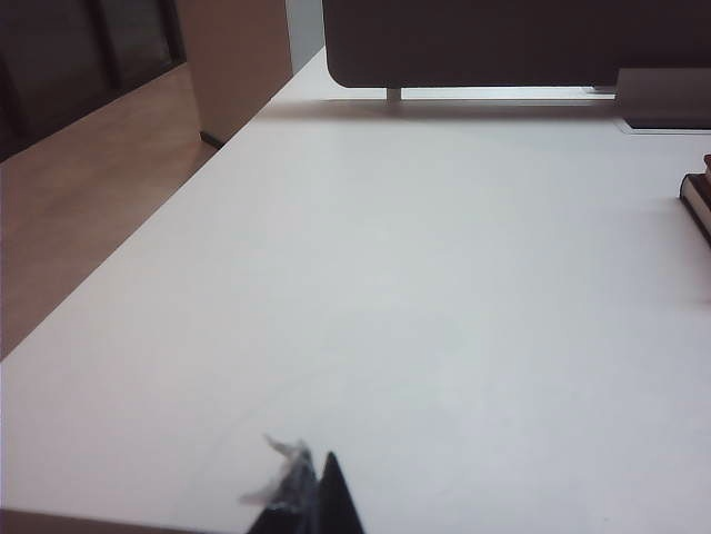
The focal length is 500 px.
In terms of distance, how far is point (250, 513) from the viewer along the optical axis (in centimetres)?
23.4

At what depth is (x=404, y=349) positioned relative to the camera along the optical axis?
0.321 meters

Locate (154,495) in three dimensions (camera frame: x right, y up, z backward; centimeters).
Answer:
(-10.1, -10.9, -24.4)

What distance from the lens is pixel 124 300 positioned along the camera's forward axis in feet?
1.252

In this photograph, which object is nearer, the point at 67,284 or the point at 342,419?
the point at 342,419

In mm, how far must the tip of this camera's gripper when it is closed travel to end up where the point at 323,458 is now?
172

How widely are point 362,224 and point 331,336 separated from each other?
15.8 cm

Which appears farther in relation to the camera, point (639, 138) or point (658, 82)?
point (658, 82)

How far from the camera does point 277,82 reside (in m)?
2.122

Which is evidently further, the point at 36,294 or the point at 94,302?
the point at 36,294

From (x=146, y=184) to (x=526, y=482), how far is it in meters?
2.604

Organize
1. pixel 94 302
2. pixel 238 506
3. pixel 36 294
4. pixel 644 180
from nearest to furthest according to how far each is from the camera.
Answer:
pixel 238 506, pixel 94 302, pixel 644 180, pixel 36 294

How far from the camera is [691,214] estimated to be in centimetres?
45.3

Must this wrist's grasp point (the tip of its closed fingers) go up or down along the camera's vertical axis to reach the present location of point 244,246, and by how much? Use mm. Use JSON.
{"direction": "up", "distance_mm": 57}

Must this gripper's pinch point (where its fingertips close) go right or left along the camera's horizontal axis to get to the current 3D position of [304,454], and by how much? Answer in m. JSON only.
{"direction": "left", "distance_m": 0.022}

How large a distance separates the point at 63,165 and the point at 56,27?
3.826 ft

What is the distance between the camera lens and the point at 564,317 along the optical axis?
1.119 feet

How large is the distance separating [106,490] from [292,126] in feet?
1.852

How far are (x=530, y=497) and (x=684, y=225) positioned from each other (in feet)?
1.050

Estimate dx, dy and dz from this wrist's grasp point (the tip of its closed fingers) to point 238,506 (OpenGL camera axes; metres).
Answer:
(-0.050, -0.073, -0.142)

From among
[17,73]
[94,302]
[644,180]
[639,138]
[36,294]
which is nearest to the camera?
[94,302]

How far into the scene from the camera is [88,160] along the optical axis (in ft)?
9.244

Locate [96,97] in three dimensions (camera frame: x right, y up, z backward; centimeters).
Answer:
(-192.6, 122.3, -362.8)

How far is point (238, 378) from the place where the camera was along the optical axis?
307 mm

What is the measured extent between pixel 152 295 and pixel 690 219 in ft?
1.498

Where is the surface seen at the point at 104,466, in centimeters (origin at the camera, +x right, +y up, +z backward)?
(-13.3, -10.1, -25.9)

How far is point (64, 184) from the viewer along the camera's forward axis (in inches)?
100.67
